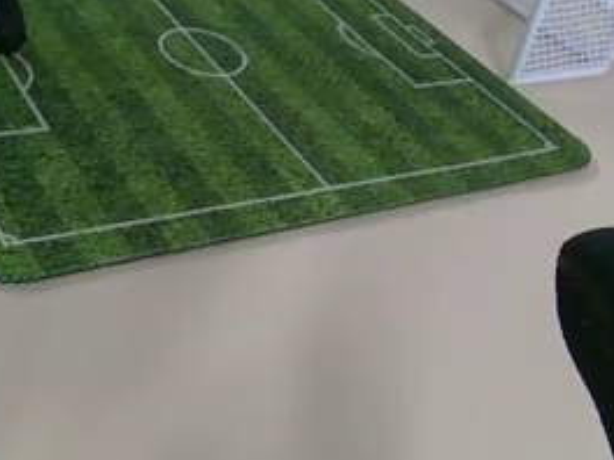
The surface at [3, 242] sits 235 mm from the camera.
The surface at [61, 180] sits 261 mm from the camera.
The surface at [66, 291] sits 228 mm from the camera.
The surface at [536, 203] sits 319 mm from the camera.
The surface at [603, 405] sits 98 mm from the camera.
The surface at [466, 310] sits 262 mm from the camera.
